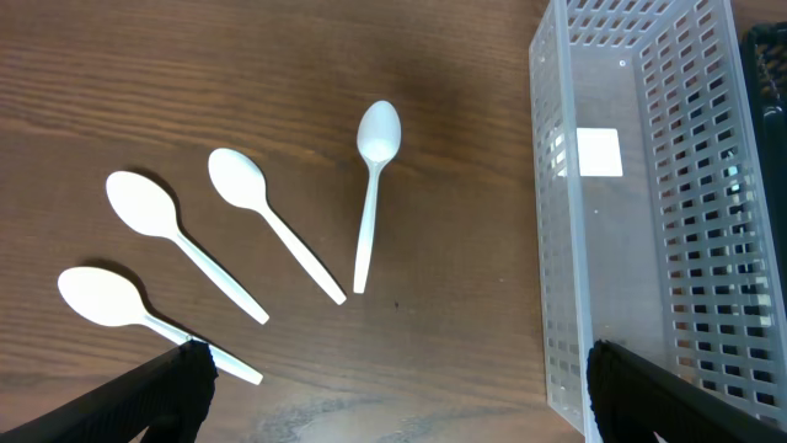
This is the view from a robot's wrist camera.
Lateral offset, tool tip to the white container at <659, 277> (mm)?
224 millimeters right
Moving forward 100 millimeters along where it's aimed, does the hand stay short of the white container at <659, 277>?
Yes
L/R offset to the white spoon at <236, 174> from the tips (mm)?
133 millimeters left
Estimate how far from the lens the white spoon at <236, 174> is. Use mm.
332 millimeters
